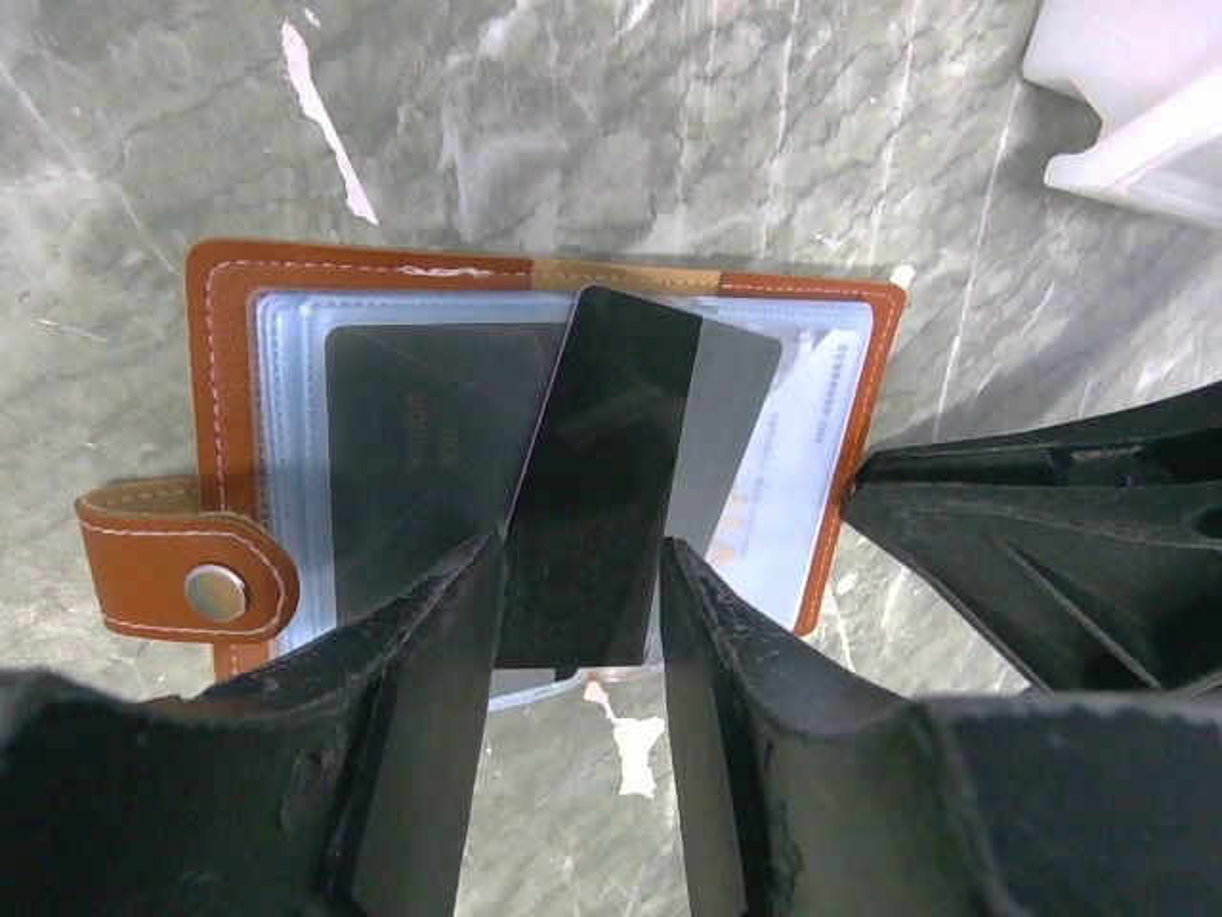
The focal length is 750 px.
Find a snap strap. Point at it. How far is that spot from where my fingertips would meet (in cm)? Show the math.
Where the fingertips would meet: at (615, 557), depth ≈ 14.9 cm
Snap strap: at (191, 574), depth ≈ 11.3 cm
Ahead = object depth - fingertip depth = 11.3 - 14.9 = -3.6 cm
Right of the fingertips ≈ -6.5 cm
Down from the fingertips ≈ -0.2 cm
Total distance = √(ahead² + right² + down²) = √((-3.6)² + (-6.5)² + (-0.2)²) = 7.4 cm
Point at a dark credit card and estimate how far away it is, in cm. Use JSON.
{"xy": [623, 440], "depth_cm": 16.0}
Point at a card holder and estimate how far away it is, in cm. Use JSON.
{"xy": [220, 304], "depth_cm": 11.8}
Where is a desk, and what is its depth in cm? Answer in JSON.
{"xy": [669, 115], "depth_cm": 14.5}
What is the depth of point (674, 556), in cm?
12.9
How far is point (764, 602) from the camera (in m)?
0.21
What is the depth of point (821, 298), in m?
0.17
